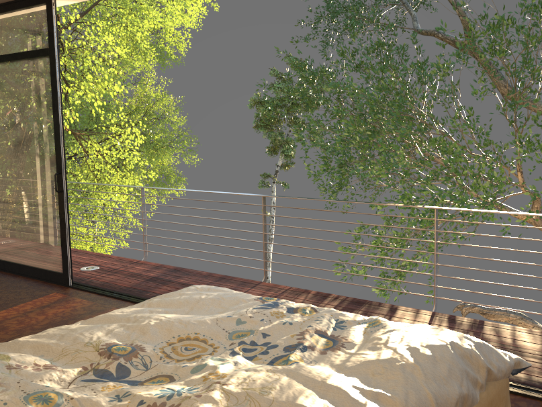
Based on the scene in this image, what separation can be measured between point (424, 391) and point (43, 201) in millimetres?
4589

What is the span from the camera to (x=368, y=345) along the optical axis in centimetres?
206

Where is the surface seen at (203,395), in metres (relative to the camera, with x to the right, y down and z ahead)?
(-0.18, 0.51, 1.63)

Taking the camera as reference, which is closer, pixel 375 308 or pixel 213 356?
pixel 213 356

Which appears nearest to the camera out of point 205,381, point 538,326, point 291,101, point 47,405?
point 47,405

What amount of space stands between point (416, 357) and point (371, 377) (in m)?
0.18

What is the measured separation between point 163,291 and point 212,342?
2.98 meters

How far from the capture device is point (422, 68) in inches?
369

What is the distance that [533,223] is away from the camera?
31.0 ft

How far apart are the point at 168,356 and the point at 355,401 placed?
2.45 ft

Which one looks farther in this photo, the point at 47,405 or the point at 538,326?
the point at 538,326

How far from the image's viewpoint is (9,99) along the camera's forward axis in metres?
5.73

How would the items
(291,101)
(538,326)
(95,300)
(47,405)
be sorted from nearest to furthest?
1. (47,405)
2. (95,300)
3. (538,326)
4. (291,101)

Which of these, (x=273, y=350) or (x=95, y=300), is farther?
(x=95, y=300)

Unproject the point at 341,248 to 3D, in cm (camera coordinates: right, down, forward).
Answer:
(109, 69, 907)

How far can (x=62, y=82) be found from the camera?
1390 cm

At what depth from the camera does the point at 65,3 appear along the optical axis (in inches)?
245

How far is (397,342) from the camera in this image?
201 cm

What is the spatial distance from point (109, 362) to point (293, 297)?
2.87m

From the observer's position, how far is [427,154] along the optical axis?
1092 cm

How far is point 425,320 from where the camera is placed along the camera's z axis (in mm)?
4051

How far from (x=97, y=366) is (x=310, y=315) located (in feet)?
2.78

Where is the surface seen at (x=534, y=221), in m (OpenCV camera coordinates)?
(4.35, 0.31, 9.41)
